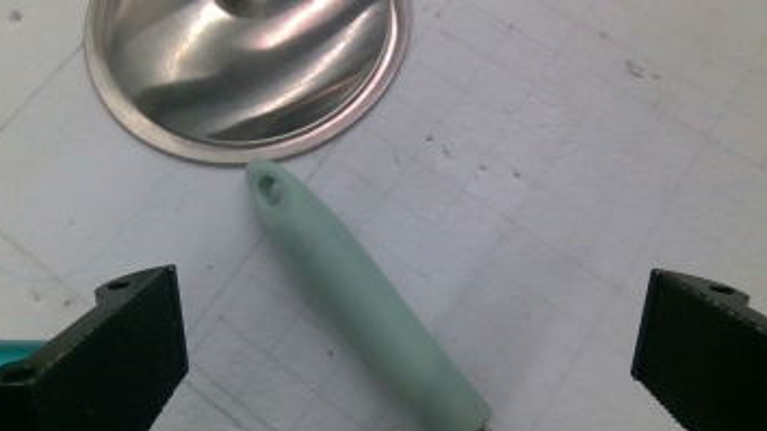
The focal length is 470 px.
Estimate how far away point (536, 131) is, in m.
0.198
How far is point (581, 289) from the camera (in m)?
0.181
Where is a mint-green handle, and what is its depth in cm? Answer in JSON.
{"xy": [341, 276], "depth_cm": 16.7}
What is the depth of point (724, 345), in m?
0.067
